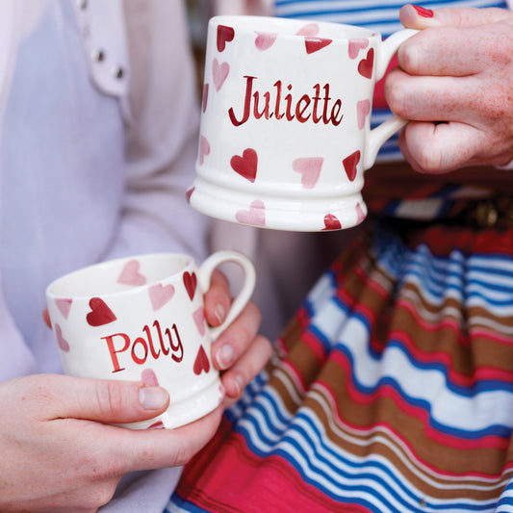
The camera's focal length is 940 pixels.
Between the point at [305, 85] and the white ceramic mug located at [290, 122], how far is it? Best guess: 0.7 in.
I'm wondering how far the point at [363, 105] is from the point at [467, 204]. They're about 8.1 in apart.
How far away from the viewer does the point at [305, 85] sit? The depth is 17.1 in.
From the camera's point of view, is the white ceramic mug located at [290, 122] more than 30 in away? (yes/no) no
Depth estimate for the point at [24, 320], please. Looks like 23.7 in.
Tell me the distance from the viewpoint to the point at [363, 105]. Roughly 18.0 in from the viewpoint.
